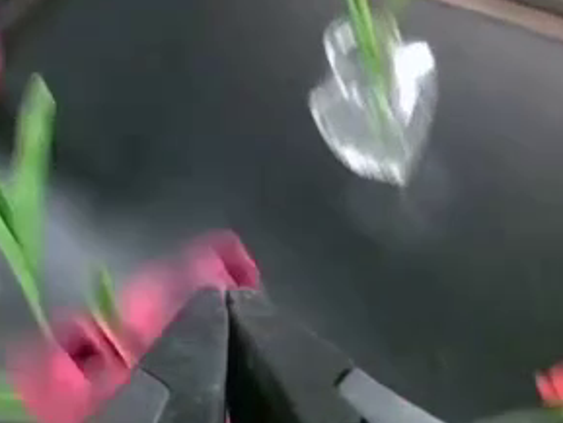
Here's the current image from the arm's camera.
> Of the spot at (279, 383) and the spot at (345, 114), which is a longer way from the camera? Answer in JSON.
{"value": "spot at (345, 114)"}
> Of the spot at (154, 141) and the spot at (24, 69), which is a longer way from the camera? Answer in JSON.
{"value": "spot at (24, 69)"}
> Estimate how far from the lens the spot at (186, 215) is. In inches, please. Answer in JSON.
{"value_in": 21.2}
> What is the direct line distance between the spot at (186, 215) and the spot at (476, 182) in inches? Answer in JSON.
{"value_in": 9.0}
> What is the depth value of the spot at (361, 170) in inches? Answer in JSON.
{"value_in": 20.2}
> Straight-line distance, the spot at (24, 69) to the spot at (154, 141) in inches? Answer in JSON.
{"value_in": 9.0}
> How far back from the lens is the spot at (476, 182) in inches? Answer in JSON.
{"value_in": 19.3}
